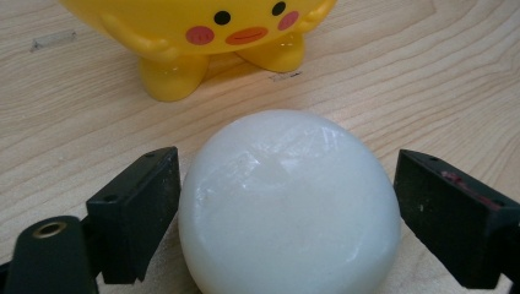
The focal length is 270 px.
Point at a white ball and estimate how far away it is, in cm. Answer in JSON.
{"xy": [290, 223], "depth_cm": 6.9}
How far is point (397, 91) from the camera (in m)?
0.15
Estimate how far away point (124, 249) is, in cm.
6.2
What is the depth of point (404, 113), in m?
0.14
